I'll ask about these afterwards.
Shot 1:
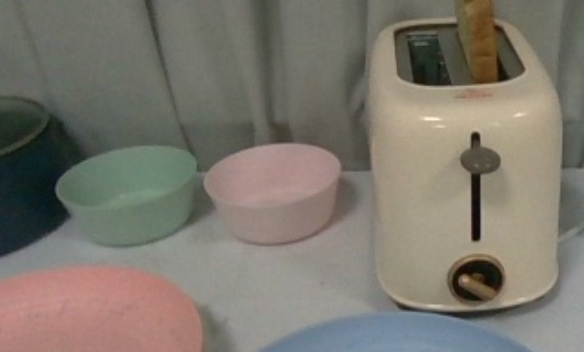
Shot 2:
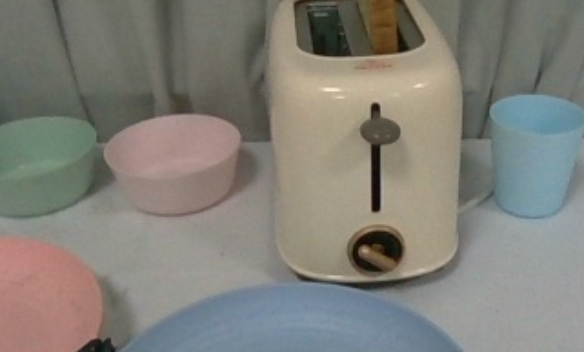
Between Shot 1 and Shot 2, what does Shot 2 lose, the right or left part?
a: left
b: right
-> a
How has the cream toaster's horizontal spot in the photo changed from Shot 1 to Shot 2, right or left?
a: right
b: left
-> b
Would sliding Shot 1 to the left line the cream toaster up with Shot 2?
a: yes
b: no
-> a
